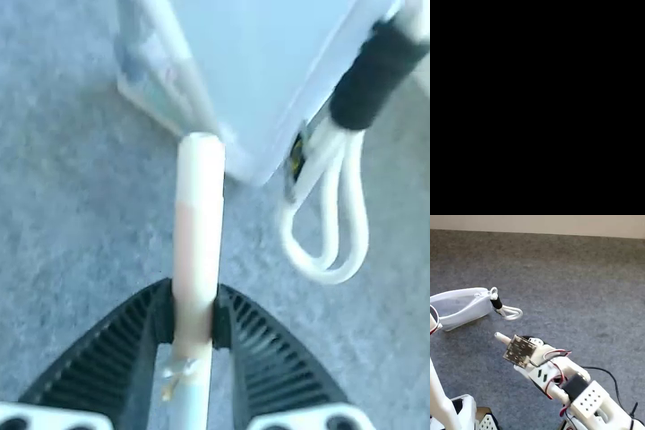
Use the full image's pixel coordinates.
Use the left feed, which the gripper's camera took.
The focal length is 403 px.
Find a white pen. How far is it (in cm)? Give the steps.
Location: (200, 206)
Opposite edges: (172, 280), (217, 283)
Apparent span = √((217 - 172)² + (283 - 280)²) = 45 px
Real span ≈ 1.3 cm
Depth = focal length × real span / apparent span = 403 × 1.3 / 45 = 11.6 cm
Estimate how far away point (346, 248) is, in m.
0.29
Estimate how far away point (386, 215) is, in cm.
32.7
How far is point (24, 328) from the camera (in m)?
0.19
